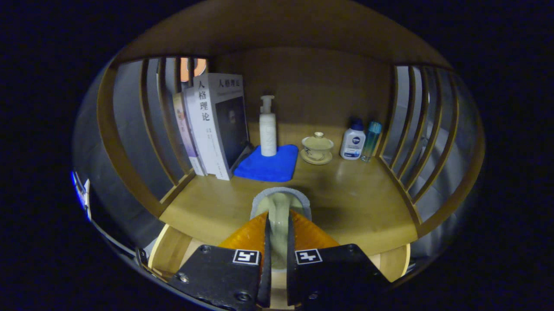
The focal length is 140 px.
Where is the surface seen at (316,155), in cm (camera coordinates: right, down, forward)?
(9.7, 0.0, 33.1)

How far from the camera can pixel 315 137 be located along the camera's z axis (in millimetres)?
345

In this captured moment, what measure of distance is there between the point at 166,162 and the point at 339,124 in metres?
0.445

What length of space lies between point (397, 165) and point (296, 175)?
27.1 cm

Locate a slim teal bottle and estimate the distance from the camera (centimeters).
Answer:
[371, 140], 32.0 centimeters

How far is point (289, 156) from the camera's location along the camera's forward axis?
35.6cm

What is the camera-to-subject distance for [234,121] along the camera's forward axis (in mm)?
324

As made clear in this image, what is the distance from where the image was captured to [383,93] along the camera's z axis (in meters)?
0.266

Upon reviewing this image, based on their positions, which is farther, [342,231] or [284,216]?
[342,231]

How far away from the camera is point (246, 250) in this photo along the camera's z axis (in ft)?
0.214

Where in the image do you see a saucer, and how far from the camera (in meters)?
[321,162], 0.337 meters

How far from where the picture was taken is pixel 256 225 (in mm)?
107

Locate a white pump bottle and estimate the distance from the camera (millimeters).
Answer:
(267, 127), 351 millimeters

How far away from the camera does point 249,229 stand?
9.9cm

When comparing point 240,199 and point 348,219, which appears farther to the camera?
point 240,199

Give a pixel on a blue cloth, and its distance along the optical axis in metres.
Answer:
(268,166), 0.314 metres

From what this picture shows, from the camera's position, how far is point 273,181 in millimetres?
296

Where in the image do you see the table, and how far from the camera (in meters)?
[354, 203], 0.222 meters

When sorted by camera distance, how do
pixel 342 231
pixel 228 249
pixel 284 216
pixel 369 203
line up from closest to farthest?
pixel 228 249 → pixel 284 216 → pixel 342 231 → pixel 369 203

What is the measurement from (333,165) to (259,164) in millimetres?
188

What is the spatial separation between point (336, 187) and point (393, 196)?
0.144 m

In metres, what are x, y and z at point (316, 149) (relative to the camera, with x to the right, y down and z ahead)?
(0.092, -0.016, 0.317)
